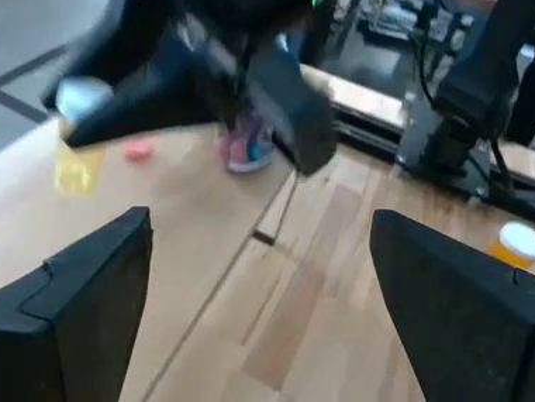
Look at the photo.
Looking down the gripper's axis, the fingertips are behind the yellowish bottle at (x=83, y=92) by 11.8 cm.
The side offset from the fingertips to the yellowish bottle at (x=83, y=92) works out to 8.0 cm to the left.
